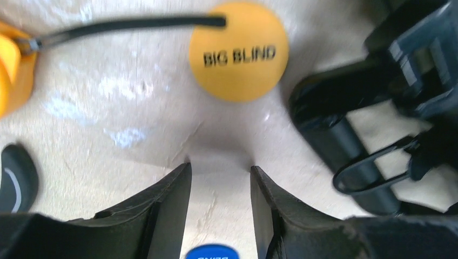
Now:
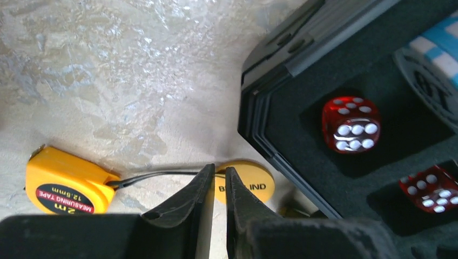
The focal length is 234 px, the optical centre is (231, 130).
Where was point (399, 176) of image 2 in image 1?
out of view
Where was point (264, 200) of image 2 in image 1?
[271, 81]
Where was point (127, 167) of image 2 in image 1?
[49, 19]
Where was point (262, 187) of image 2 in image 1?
[270, 54]
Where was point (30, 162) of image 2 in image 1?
out of view
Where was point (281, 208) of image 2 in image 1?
[294, 99]
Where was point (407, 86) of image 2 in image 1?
out of view
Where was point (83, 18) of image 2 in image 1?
out of view
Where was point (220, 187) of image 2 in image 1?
[206, 55]
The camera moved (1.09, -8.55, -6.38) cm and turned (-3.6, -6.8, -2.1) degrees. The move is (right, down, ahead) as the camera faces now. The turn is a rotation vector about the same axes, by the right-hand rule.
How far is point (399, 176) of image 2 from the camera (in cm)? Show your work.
Match in image 1: out of view, so can't triangulate
Depth ≈ 9.0 cm
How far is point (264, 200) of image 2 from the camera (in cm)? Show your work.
Match in image 1: (271, 81)
Lens distortion: small
With the camera's turn undone = (271, 81) rotated by (3.6, 6.8, 2.1) degrees = (303, 66)
Disparity in y = 66 − 200 = -134 px
Pixels from centre = 66 − 130 = -64 px
Depth = (focal length × move down − pixels from centre × move ahead) / disparity = (234 × (-8.55) − (-64) × (-6.38)) / (-134) = (-2000.7 − 408.32) / (-134) = -2409.02 / (-134) = 18.0 cm
